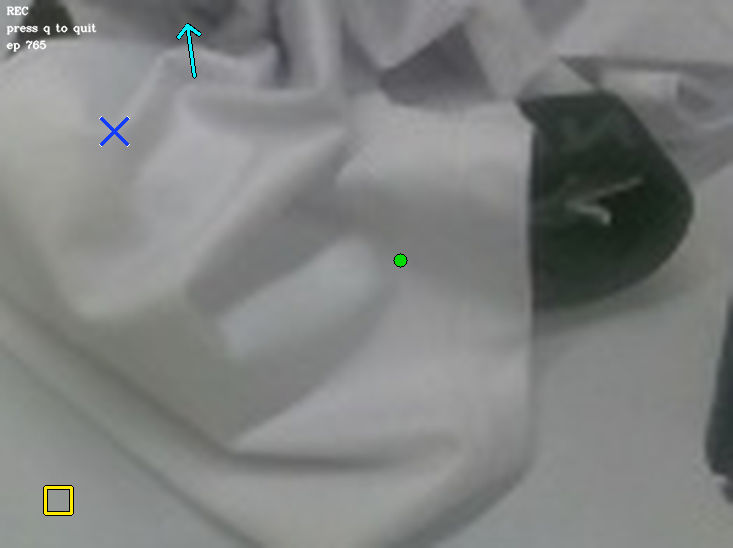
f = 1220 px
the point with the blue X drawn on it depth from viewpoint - 25.0 centimeters
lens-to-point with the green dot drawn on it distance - 26.9 centimeters
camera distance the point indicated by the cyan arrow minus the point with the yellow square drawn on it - 4.6 centimeters
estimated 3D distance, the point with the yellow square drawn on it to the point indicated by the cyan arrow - 11.8 centimeters
